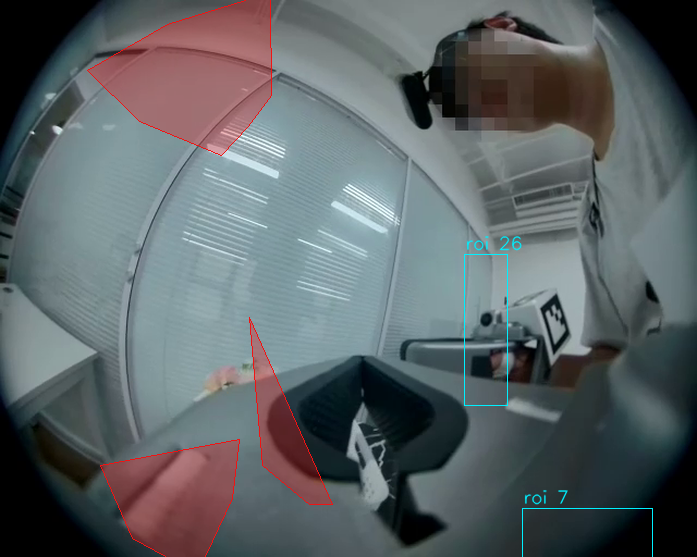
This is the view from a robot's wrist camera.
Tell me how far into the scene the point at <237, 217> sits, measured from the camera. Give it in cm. 53.8 cm
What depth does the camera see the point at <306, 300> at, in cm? 67.8 cm
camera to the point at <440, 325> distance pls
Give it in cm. 118.0 cm
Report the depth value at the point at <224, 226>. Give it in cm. 51.1 cm
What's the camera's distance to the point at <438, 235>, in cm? 122.4 cm
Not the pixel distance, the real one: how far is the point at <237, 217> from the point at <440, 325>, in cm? 144.2 cm
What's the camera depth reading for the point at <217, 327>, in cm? 48.5 cm
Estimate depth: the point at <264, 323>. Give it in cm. 58.1 cm
